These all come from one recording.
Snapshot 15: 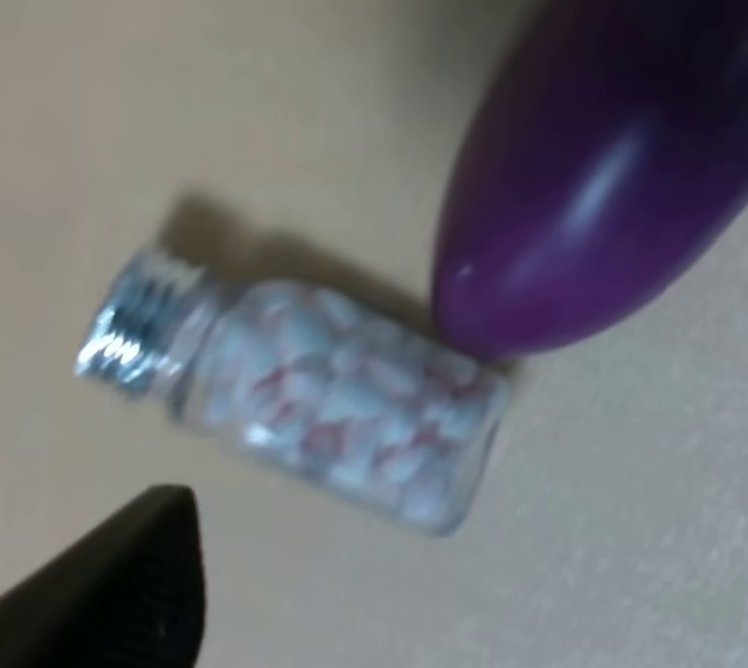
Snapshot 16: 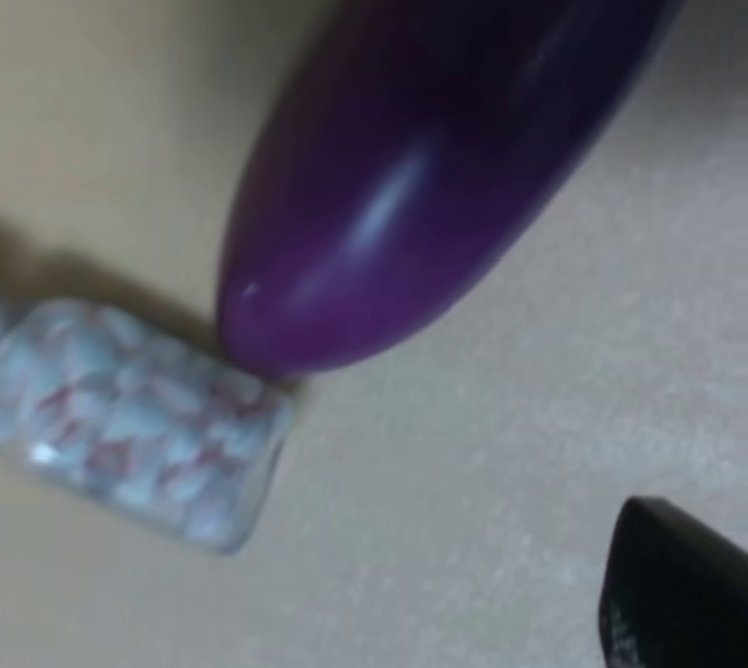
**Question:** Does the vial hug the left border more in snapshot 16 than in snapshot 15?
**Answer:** yes

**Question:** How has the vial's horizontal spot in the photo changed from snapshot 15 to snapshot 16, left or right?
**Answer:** left

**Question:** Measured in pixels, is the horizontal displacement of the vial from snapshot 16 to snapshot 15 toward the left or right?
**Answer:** right

